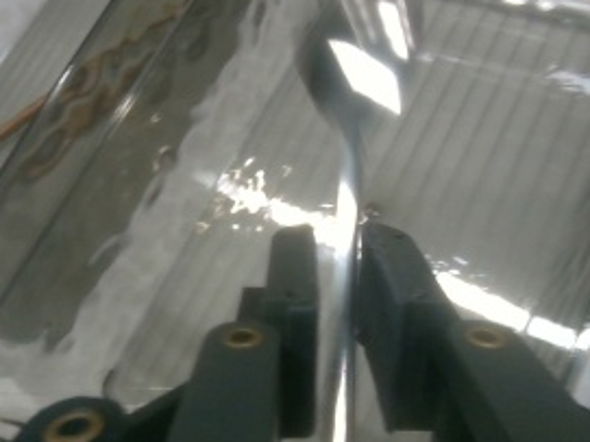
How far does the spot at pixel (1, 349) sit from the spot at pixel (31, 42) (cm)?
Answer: Approx. 22.4 centimeters.
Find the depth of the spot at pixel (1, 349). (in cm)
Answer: Approx. 15.5 centimeters.
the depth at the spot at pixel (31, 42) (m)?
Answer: Approx. 0.300 meters.
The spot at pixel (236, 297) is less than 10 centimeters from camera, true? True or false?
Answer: False.
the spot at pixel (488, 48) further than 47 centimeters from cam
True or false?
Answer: False.
